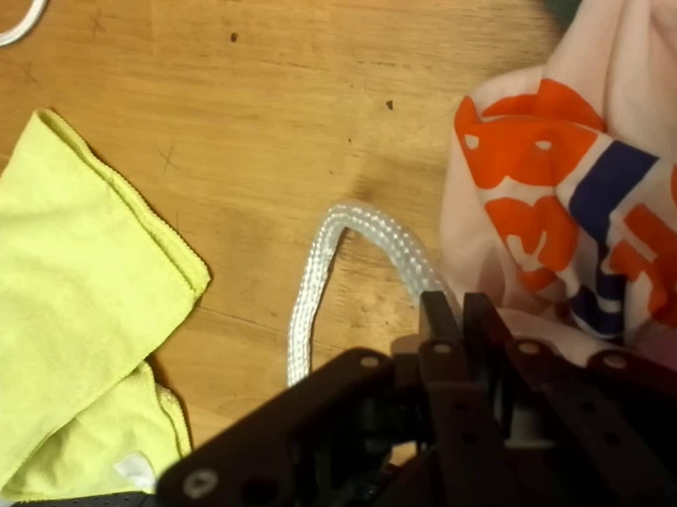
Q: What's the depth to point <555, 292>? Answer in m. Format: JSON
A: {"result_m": 0.192}
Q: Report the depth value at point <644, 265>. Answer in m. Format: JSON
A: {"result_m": 0.171}
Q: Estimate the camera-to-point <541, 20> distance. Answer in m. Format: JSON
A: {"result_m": 0.222}
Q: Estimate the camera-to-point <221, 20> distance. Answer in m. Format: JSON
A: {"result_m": 0.280}
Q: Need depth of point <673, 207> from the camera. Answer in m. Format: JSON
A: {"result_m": 0.165}
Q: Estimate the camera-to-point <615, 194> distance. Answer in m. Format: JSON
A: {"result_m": 0.173}
